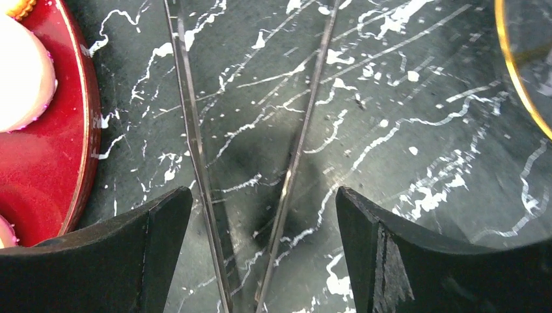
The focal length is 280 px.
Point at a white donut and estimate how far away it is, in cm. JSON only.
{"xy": [27, 74], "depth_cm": 15.3}
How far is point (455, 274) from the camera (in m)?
0.053
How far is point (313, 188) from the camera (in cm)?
18.7
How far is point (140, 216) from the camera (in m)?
0.099
